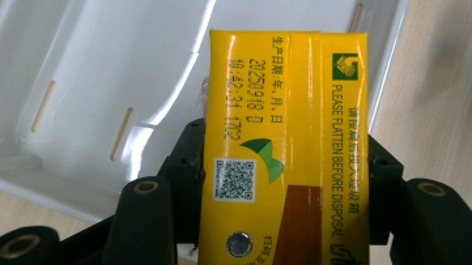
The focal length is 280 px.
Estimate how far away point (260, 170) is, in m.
0.070
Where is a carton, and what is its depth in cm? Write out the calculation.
Pixel: (285, 146)
Edges: (204, 154), (368, 154)
Size in the image = 368 - 204 = 164 px
True size ≈ 4.2 cm
Distance = focal length · true size / size in the image = 280 · 4.2 / 164 = 7.2 cm
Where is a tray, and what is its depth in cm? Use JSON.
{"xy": [118, 48], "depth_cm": 18.9}
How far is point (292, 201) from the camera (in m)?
0.070
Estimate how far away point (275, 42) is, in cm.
7.4
